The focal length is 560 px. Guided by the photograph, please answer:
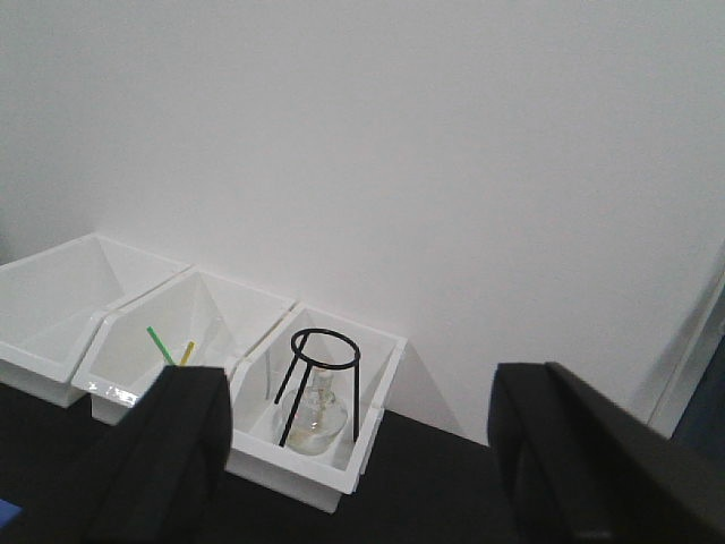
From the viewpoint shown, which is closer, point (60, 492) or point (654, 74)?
point (60, 492)

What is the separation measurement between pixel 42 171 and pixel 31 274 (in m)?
0.18

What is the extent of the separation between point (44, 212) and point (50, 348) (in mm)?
216

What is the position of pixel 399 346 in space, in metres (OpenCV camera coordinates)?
(0.049, 0.116, 0.718)

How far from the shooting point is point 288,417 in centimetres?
62.2

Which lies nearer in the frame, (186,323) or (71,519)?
(71,519)

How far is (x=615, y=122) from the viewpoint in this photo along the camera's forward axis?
0.61 m

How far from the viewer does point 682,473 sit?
0.244 feet

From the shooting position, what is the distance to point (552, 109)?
621 mm

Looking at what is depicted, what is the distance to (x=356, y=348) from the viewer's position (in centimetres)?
64.9

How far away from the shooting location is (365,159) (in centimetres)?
68.6

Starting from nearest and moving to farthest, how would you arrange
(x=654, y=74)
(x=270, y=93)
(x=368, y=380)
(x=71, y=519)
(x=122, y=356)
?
(x=71, y=519) < (x=654, y=74) < (x=122, y=356) < (x=270, y=93) < (x=368, y=380)

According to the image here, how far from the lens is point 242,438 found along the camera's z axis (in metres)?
0.56

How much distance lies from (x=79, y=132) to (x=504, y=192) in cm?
56.8

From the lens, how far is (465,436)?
76.2 centimetres

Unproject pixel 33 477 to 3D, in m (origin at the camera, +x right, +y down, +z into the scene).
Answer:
(-0.309, 0.209, 0.533)

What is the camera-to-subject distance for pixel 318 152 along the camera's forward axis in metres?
0.70

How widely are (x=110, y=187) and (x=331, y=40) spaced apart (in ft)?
1.22

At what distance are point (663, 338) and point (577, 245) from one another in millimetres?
150

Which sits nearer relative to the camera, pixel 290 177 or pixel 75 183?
pixel 290 177

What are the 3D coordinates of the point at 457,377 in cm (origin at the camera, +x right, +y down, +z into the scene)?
(12.7, 16.1, 74.1)

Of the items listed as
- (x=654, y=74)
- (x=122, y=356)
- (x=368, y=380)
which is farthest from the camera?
(x=368, y=380)

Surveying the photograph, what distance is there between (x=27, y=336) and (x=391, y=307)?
18.21 inches
